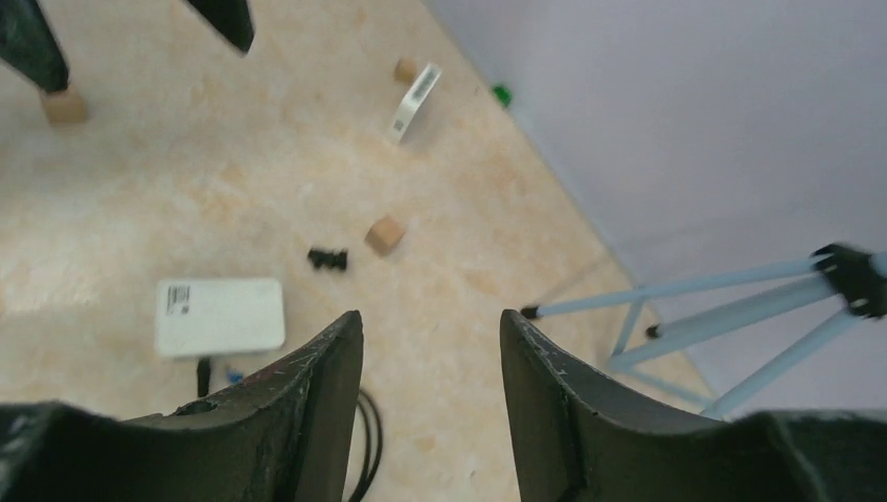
How far away from the fingertips is the wooden cube seen at (386, 232)? Roughly is fine. -> 37 cm
